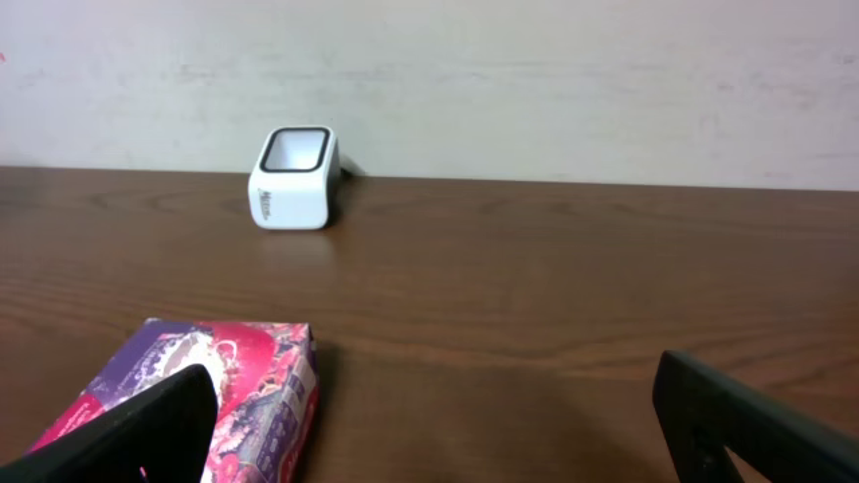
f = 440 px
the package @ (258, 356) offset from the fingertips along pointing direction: 0.13 meters
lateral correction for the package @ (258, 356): Left by 0.10 meters
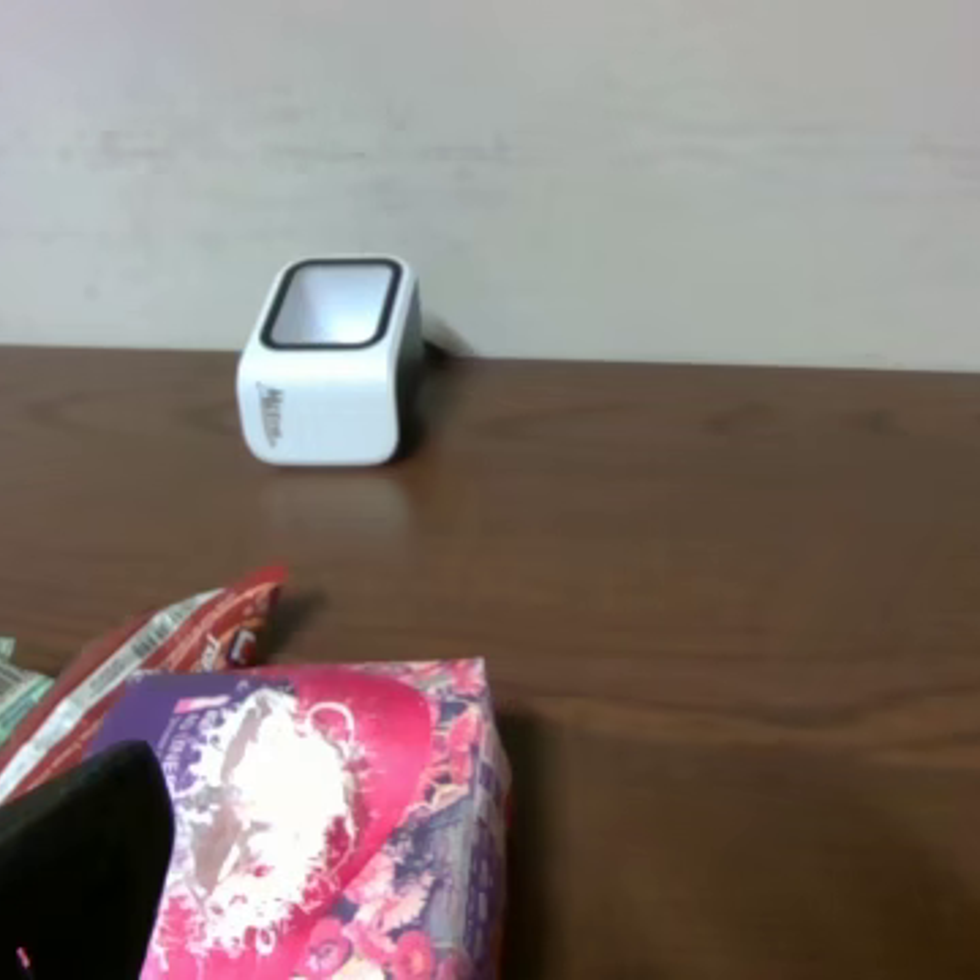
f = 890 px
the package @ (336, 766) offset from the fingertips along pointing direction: 0.11 meters
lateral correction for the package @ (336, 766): Left by 0.07 meters
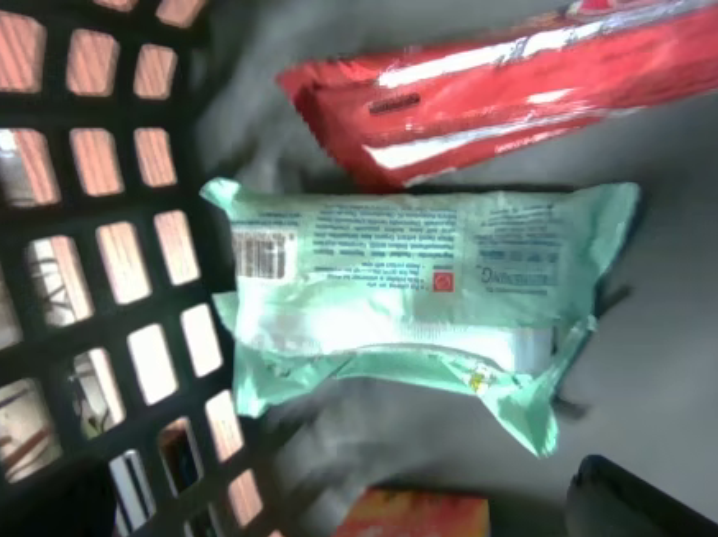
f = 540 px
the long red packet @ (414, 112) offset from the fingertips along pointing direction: 0.09 meters
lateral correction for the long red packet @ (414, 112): Right by 0.02 meters
